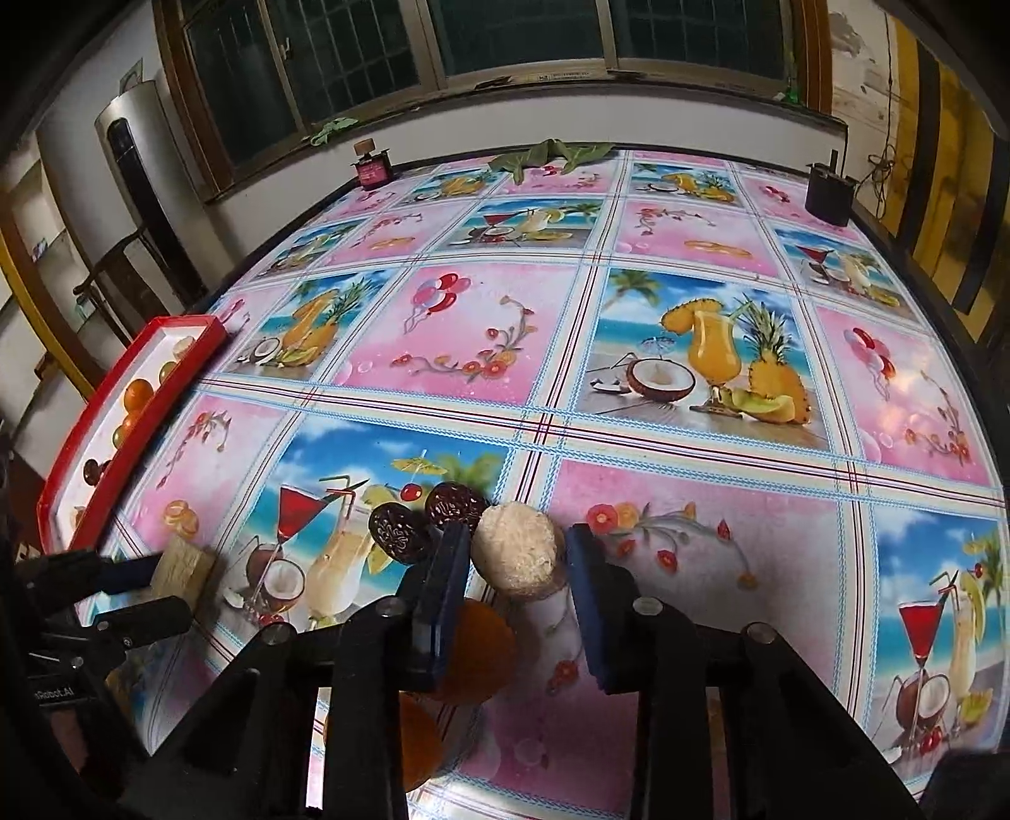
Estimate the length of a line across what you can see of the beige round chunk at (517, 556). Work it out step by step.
True size ~ 3.2 cm
Opposite edges: (517, 502), (517, 598)
Size in pixels = 598 - 502 = 96 px
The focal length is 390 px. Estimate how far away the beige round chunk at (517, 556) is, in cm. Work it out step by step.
Depth = focal length * true size / size in pixels = 390 * 3.2 / 96 = 13.0 cm
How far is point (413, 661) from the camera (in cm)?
6.7
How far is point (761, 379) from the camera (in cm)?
16.7
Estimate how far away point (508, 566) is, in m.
0.118
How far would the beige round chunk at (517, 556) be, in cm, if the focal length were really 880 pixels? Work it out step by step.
Depth = focal length * true size / size in pixels = 880 * 3.2 / 96 = 29.3 cm
